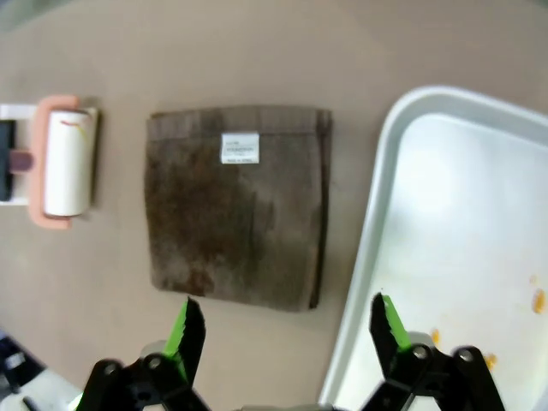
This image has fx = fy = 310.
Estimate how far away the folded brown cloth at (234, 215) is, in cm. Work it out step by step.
Real size: about 16.3 cm
Opposite edges: (231, 301), (240, 106)
Size in pixels = sqrt((240 - 231)^2 + (301 - 106)^2) = 195 px
Depth = focal length * real size / size in pixels = 310 * 16.3 / 195 = 25.9 cm
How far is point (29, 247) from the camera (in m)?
0.359
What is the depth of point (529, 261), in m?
0.199
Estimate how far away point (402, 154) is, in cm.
21.8
